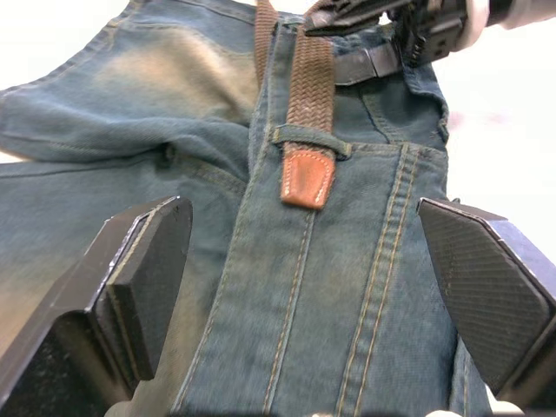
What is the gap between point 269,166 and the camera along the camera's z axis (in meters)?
0.208

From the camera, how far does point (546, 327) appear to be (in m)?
0.056

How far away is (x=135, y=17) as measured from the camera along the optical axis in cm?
30.9

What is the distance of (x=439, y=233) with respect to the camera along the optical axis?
90 millimetres

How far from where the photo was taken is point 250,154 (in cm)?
21.5

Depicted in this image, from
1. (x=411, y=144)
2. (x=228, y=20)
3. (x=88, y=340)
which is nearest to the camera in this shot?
(x=88, y=340)

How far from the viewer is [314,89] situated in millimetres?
231

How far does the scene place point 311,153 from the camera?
8.23 inches

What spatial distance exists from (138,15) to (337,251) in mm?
284

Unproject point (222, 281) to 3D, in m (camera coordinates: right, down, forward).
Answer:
(-0.028, 0.039, 0.182)

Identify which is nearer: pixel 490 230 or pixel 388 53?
pixel 490 230

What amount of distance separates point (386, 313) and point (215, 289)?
9.2 centimetres

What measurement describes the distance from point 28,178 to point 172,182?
0.301ft

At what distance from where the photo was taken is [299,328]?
170 mm

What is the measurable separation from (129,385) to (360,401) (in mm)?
121

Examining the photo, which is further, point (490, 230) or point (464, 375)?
point (464, 375)

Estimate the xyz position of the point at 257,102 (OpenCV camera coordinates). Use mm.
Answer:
(-13, -73, 238)

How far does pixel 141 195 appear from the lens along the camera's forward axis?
0.690 feet

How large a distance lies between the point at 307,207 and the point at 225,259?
0.185 ft

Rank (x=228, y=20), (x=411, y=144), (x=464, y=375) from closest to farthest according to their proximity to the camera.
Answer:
(x=464, y=375), (x=411, y=144), (x=228, y=20)

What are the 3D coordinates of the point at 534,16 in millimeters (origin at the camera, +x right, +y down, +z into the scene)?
(165, -122, 215)

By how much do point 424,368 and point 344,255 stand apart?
66 millimetres

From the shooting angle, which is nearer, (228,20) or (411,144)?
(411,144)
